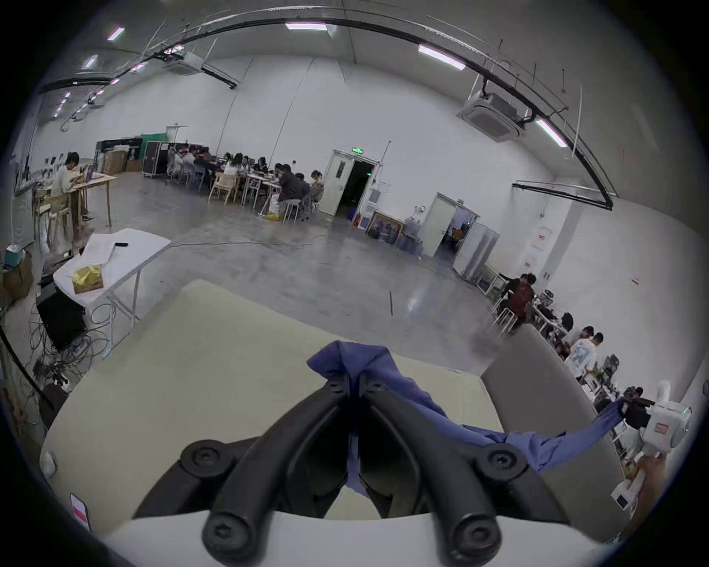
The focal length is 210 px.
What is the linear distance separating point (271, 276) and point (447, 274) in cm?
527.0

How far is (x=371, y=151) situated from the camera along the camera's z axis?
18.635ft

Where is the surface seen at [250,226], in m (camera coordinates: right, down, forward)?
(-1.884, -1.064, 3.438)

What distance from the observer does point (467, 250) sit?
20.284 ft

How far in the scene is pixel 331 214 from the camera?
22.194 feet

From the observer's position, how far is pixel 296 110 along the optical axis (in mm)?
5087

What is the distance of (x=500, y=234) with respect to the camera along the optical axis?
20.446 ft

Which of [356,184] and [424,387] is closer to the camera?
[424,387]

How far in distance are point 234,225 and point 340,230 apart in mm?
2899

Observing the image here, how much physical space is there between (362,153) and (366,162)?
1.040ft

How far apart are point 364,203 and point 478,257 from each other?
3997mm

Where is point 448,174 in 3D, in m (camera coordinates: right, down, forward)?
(3.041, -3.533, 5.729)

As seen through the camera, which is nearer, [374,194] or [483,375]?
[483,375]

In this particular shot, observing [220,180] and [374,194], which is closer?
[220,180]

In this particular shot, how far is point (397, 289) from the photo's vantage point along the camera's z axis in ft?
11.187

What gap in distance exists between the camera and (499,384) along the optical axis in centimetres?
102.7

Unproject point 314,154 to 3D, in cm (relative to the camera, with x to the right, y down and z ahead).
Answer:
(-128.5, -416.3, 579.6)

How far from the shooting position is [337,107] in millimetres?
5032

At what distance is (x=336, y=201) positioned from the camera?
6572 mm

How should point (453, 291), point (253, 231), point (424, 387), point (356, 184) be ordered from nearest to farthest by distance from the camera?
point (424, 387) → point (253, 231) → point (453, 291) → point (356, 184)

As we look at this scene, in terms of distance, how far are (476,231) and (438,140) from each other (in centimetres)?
317.6

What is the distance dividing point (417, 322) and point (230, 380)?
239.5 cm

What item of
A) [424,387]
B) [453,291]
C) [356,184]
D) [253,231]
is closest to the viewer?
[424,387]
